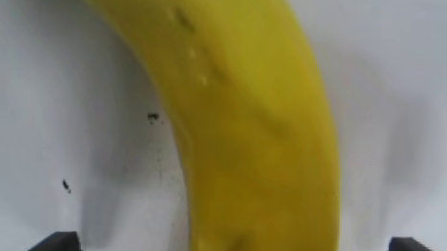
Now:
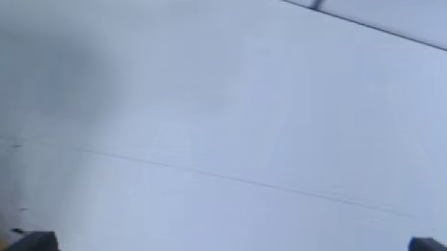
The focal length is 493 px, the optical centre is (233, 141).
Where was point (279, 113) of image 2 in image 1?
out of view
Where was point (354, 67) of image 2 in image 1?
out of view
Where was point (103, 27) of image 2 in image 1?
out of view
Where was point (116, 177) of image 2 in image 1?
out of view
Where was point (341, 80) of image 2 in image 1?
out of view
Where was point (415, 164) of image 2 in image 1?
out of view
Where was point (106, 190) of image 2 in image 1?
out of view
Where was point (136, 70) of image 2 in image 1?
out of view
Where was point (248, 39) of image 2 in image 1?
out of view
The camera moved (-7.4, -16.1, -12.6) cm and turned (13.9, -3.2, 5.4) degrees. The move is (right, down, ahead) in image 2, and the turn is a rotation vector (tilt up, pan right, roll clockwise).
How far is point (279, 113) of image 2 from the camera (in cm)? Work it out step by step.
In image 1: out of view, so can't triangulate
Depth ~ 29.2 cm
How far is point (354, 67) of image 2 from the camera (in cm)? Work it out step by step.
In image 1: out of view, so can't triangulate
Depth ~ 29.7 cm
